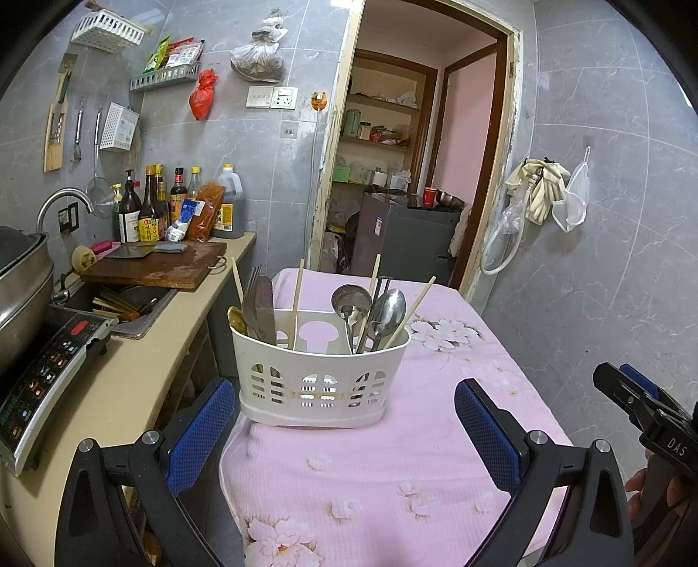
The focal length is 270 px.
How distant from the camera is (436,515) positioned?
19.6 cm

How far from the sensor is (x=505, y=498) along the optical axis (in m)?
0.216

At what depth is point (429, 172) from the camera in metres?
1.898

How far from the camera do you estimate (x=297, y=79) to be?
662 millimetres

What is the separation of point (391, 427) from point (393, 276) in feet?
4.057

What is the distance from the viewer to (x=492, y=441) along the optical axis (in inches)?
2.82

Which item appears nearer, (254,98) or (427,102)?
(254,98)

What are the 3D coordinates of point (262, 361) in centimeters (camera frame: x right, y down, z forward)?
(-8.0, 5.6, 24.9)

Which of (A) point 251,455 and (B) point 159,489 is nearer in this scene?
(B) point 159,489

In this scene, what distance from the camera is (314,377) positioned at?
0.257 meters

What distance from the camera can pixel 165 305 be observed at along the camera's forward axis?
1.455 feet

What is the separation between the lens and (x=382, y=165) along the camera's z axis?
205.1cm

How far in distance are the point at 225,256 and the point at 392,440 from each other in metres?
0.640

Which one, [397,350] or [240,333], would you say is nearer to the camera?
[240,333]

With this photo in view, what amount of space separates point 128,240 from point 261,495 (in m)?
0.856

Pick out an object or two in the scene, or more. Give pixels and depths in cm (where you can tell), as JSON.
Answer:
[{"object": "wooden board", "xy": [162, 266], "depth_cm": 52.4}, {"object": "beige counter", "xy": [131, 371], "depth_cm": 29.2}, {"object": "induction cooker", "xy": [44, 371]}, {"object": "steel pot", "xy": [22, 279]}, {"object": "white slotted utensil caddy", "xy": [319, 375], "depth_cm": 25.6}, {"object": "pink flowered tablecloth", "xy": [393, 480], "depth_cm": 24.2}]

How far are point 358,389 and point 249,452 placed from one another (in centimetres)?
14.4

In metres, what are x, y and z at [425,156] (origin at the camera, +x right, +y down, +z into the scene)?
(0.660, -1.205, 1.891)
